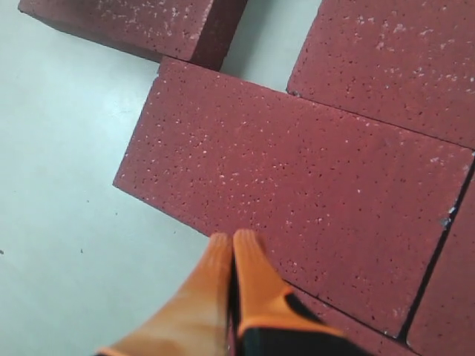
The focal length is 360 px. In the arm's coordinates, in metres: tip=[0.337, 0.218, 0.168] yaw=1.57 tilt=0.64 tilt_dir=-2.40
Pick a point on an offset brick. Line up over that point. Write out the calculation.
Offset brick: pixel (442, 329)
Spot straight below the gripper: (324, 230)
Gap right in the picture: about 0.066 m
Gap up in the picture: about -0.051 m
Picture right, in the arm's axes = (cos(yaw), sin(yaw)) = (cos(1.57), sin(1.57)) = (0.001, 1.000)
Picture up, in the arm's axes = (-sin(yaw), cos(yaw)) = (-1.000, 0.001)
Move = gap right * picture right + gap up * picture up = 0.066 * (0.001, 1.000) + (-0.051) * (-1.000, 0.001) = (0.051, 0.066) m
Goal = tip + move = (0.337, 0.218) + (0.051, 0.066) = (0.388, 0.284) m
Distance to move = sqrt(0.051^2 + 0.066^2) = 0.083 m
Lined up before moving (within 0.02 m)? 0.083 >= 0.02, so no
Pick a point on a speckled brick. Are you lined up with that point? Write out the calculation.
Speckled brick: pixel (350, 194)
Spot straight below the gripper: (324, 230)
Gap right in the picture: about 0.017 m
Gap up in the picture: about 0.024 m
Picture right, in the arm's axes = (cos(yaw), sin(yaw)) = (cos(1.57), sin(1.57)) = (0.001, 1.000)
Picture up, in the arm's axes = (-sin(yaw), cos(yaw)) = (-1.000, 0.001)
Move = gap right * picture right + gap up * picture up = 0.017 * (0.001, 1.000) + 0.024 * (-1.000, 0.001) = (-0.024, 0.017) m
Goal = tip + move = (0.337, 0.218) + (-0.024, 0.017) = (0.313, 0.235) m
Distance to move = sqrt((-0.024)^2 + 0.017^2) = 0.029 m
Lined up (within 0.02 m)? 0.029 >= 0.02, so no
